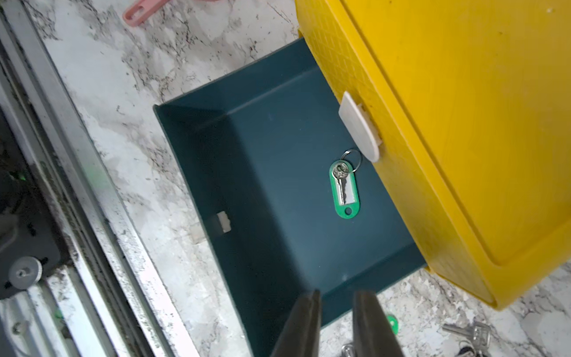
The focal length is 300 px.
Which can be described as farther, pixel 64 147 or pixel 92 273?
pixel 64 147

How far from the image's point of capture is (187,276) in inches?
13.85

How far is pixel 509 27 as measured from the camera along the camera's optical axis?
0.124 metres

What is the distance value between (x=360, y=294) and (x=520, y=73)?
12.3cm

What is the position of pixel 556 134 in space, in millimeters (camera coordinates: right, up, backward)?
(125, 18, -118)

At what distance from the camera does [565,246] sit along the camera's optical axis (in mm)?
113

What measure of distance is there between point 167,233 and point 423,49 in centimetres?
32.0

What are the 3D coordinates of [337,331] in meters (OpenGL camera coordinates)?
(0.058, -0.151, -0.331)

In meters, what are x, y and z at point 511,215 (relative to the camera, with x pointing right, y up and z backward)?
(0.098, -0.015, -0.117)

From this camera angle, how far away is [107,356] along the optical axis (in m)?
0.350

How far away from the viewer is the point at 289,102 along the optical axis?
280mm

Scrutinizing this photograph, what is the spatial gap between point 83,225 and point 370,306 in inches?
15.07

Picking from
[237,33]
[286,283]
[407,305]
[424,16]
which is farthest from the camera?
[237,33]

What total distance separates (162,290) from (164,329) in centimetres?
3.7

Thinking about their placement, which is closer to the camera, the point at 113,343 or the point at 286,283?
the point at 286,283

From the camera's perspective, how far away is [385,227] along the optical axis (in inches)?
10.28

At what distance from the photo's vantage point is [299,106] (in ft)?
0.914

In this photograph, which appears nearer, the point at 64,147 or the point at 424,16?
the point at 424,16

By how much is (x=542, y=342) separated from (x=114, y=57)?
0.584m

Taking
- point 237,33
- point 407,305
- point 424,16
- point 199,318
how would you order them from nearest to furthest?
point 424,16
point 407,305
point 199,318
point 237,33

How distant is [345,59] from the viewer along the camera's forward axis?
0.145 metres

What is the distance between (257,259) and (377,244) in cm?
10.5

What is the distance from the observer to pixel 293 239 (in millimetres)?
270
